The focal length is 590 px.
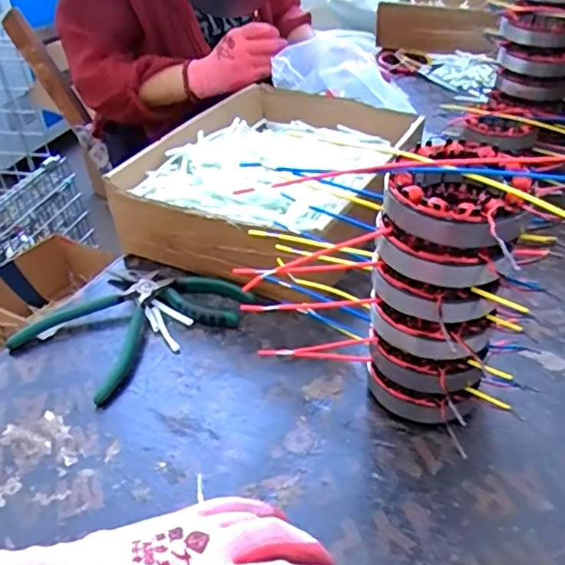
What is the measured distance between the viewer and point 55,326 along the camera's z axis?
538mm

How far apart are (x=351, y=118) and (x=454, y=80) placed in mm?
397

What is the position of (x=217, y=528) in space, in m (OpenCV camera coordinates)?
(-0.034, 0.130, 0.311)

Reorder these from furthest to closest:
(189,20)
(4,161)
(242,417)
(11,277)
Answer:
(4,161) > (11,277) > (189,20) > (242,417)

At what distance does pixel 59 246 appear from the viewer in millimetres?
1153

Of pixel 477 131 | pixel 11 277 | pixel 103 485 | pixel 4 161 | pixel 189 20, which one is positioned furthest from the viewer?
pixel 4 161

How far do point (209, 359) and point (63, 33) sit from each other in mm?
682

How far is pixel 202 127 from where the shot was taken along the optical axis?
0.686 metres

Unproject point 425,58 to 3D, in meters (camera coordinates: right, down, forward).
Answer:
(0.269, -0.421, 1.107)

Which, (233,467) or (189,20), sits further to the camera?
(189,20)

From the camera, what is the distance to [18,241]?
4.134ft

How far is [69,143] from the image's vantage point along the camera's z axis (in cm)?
195.3

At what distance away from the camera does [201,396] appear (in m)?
0.474

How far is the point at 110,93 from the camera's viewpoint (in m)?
0.951

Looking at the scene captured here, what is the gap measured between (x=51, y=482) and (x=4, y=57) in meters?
1.090

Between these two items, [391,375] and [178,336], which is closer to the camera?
[391,375]

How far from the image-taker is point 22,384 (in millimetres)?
486

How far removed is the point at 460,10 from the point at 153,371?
1.112m

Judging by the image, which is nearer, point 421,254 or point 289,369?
point 421,254

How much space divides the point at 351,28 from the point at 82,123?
0.716 meters

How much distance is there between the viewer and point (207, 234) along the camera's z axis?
1.818 ft

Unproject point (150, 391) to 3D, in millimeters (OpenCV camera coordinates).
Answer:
(-107, 88, 479)

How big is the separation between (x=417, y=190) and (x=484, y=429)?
205mm
